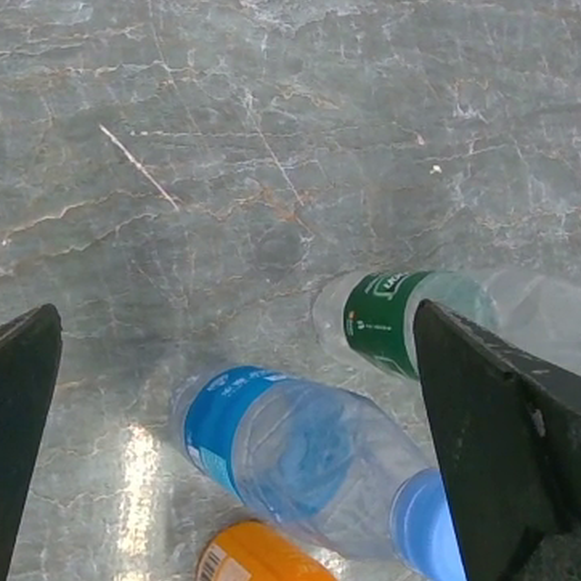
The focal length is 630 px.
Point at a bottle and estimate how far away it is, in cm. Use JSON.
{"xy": [307, 453], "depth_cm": 24.2}
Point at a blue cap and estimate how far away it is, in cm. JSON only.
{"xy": [421, 517], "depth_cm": 18.8}
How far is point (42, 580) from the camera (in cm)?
34.0
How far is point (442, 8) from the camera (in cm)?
49.1
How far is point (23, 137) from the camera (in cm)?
35.2
